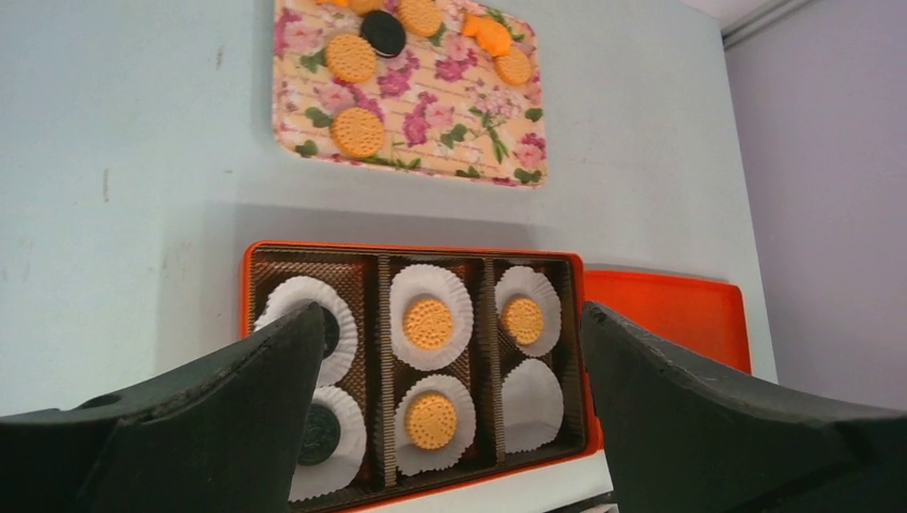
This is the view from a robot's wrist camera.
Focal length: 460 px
Across the image, toward the black cookie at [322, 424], which way does the flowered tray at [464, 123] need to go? Left or right?
Answer:
left
On screen, relative to the black cookie, is the flowered tray at [464, 123] up or down?
Answer:
up
